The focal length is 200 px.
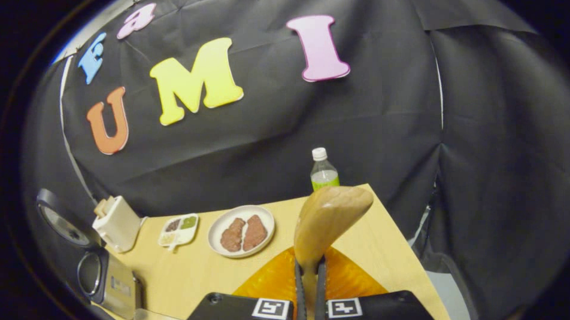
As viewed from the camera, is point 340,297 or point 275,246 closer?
point 340,297

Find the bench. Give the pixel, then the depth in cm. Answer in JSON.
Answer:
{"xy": [191, 269], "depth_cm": 39.1}

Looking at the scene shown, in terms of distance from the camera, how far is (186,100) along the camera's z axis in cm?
63.2

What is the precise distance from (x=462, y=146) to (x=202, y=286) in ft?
3.226

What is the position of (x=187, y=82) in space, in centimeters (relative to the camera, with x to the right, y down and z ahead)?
(-37.8, -33.4, 61.0)

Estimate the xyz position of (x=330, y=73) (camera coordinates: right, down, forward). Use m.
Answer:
(0.150, -0.343, 0.595)

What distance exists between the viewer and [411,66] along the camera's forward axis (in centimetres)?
53.4

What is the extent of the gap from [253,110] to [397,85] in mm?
537

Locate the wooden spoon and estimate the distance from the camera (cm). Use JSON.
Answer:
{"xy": [328, 218], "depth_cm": 8.9}

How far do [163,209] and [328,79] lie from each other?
0.933 m

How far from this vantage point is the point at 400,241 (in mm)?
330

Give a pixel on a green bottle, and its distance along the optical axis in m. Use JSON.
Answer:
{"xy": [323, 173], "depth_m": 0.404}

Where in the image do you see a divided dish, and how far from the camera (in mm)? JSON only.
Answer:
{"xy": [178, 231], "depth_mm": 535}

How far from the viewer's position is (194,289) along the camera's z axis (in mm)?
324

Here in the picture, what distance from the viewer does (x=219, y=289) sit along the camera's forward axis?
32.5cm

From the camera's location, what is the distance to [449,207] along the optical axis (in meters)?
0.608

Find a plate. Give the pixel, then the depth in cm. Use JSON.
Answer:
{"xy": [241, 232], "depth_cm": 49.4}

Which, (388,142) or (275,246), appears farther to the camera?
(388,142)

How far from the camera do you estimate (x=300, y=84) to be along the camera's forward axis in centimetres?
61.4

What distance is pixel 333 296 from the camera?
0.067 meters

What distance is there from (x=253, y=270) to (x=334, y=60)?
0.754 meters
